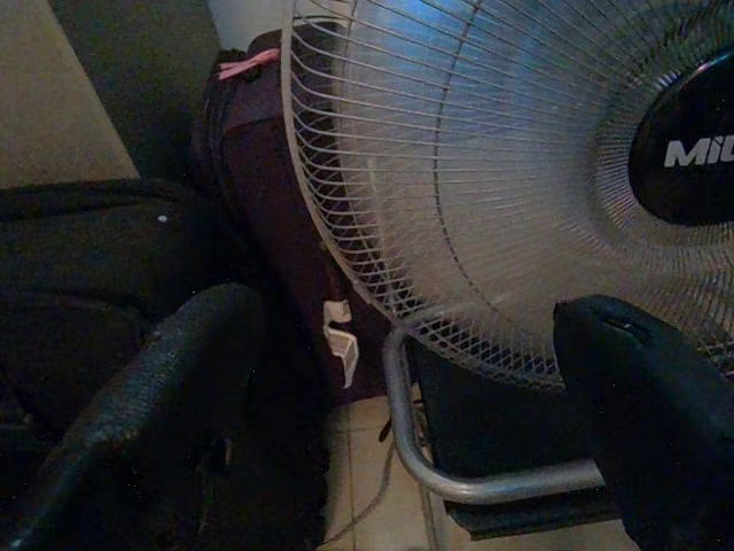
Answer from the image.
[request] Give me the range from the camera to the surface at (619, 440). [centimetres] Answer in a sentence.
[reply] From the viewpoint of this photo, the surface at (619, 440) is 7.7 cm away.
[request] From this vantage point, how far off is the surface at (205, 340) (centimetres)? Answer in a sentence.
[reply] The surface at (205, 340) lies at roughly 7.4 cm from the camera.
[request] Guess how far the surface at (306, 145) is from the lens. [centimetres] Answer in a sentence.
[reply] From where the picture was taken, the surface at (306, 145) is about 27.4 cm away.
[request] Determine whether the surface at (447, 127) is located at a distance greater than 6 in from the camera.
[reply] Yes
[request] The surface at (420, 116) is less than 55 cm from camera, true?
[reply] Yes
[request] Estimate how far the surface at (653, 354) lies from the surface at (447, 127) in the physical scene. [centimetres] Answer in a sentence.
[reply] The distance from the surface at (447, 127) to the surface at (653, 354) is 19.6 cm.
